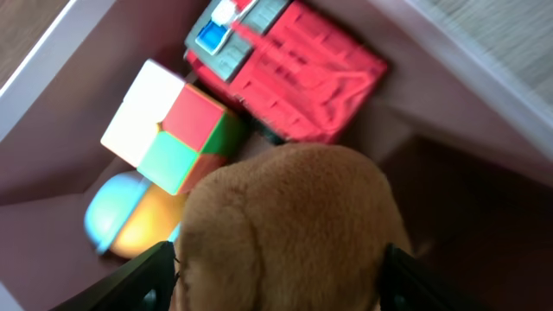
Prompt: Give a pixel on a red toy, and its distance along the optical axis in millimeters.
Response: 302,79, 112 mm

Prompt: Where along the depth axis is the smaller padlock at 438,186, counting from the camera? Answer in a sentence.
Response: The camera can't see the smaller padlock from here.

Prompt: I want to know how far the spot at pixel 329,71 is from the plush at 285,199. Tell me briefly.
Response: 55 mm or so.

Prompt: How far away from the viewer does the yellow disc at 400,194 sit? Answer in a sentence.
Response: No yellow disc in view, so I can't say.

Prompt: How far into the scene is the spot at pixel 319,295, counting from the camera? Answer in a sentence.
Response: I'd estimate 79 mm.

